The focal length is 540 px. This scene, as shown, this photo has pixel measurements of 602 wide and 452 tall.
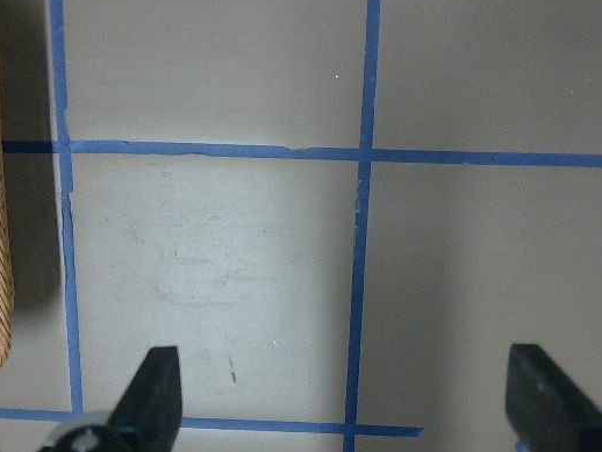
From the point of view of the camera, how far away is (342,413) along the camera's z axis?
1.542 feet

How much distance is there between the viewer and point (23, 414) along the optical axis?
48.0cm

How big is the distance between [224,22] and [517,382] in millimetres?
353

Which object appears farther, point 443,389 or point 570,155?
point 443,389

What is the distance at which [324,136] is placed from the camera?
0.425 meters

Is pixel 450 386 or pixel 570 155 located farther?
pixel 450 386

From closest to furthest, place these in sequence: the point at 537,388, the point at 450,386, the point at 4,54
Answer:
the point at 537,388 → the point at 4,54 → the point at 450,386

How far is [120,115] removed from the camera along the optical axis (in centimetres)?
42.7

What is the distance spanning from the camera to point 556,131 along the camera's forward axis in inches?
16.46

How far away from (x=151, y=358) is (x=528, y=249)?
373 mm

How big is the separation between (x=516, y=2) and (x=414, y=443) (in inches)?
14.46

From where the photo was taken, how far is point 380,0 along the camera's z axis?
1.324ft

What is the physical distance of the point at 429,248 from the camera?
1.441ft

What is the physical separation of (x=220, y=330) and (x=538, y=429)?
14.13 inches

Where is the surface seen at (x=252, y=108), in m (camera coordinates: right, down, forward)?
(-0.037, -0.091, 0.422)

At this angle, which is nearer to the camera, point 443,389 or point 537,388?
point 537,388

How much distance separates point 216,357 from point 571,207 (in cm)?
31.4

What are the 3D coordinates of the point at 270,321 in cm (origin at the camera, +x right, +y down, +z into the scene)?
(-2.6, 8.0, 45.6)

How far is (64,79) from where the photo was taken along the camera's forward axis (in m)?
0.422

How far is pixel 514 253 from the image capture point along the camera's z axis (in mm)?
438

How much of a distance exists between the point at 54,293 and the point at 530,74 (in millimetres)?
420

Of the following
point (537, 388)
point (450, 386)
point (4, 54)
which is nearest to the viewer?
point (537, 388)

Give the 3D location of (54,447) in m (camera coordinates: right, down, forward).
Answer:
(-0.044, 0.040, 0.098)
